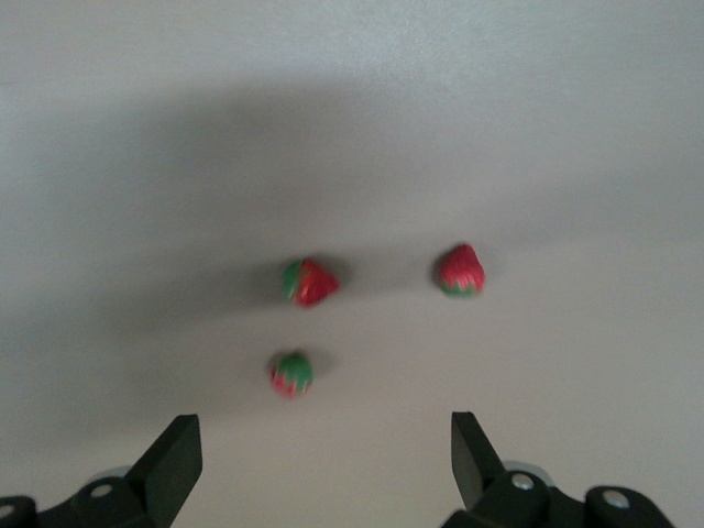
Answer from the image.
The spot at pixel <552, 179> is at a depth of 28.5 cm.
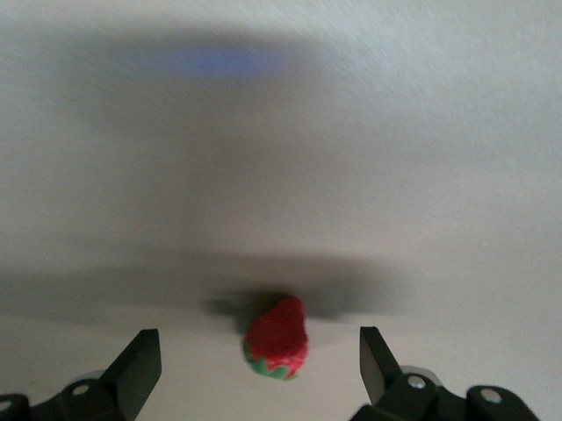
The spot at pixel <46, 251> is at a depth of 15.5 cm.
